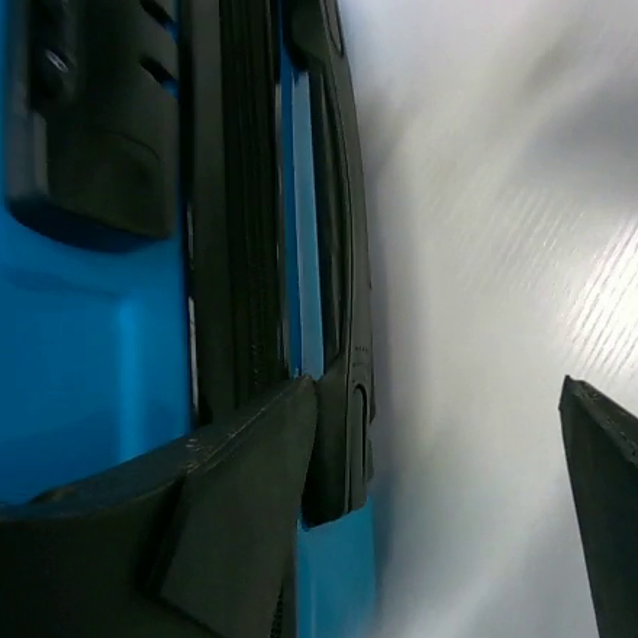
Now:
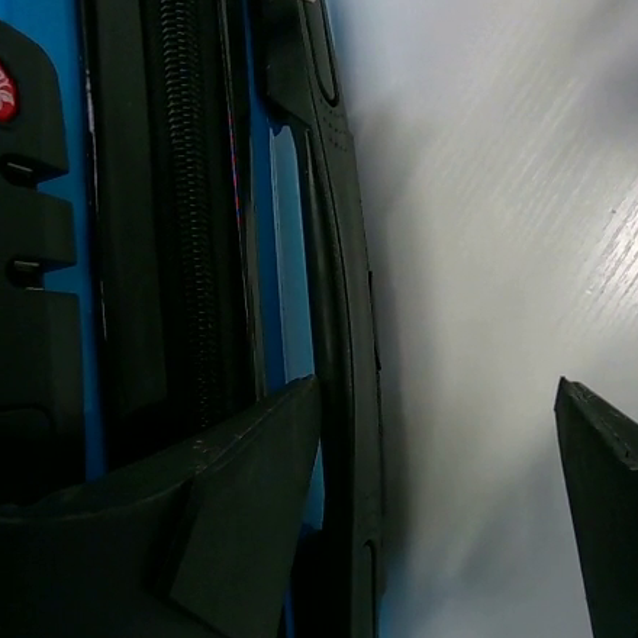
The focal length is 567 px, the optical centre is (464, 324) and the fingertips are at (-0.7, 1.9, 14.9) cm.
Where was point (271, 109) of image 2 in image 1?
[294, 56]
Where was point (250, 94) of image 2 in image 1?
[280, 49]
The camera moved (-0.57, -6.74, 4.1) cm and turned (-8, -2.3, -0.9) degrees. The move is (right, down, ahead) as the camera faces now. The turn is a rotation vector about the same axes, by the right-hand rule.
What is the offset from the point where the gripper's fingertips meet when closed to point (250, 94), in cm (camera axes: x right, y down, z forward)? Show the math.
In image 1: (280, 49)
Lens distortion: small
Corrected for the turn = (280, 49) rotated by (8, 2.3, 0.9) degrees = (296, -55)
Parallax in y = -55 - 94 = -149 px
Pixels from centre = -55 - 324 = -379 px
Depth = (focal length * move down - pixels from centre * move ahead) / parallax = (567 * (-6.74) - (-379) * 4.1) / (-149) = (-3821.58 - (-1553.9)) / (-149) = -2267.68 / (-149) = 15.2 cm
Right of the camera = (x - centre x) * depth / focal length = (250 - 464) * 15.2 / 567 = -5.7 cm
Down from the camera = (y - centre y) * depth / focal length = (94 - 324) * 15.2 / 567 = -6.2 cm
Offset = (right, down, depth) - fingertips = (-5.7, -6.2, 15.2) - (-0.7, 1.9, 14.9) = (-5.0, -8.1, 0.3) cm
Would the fingertips close on that exact spot? no
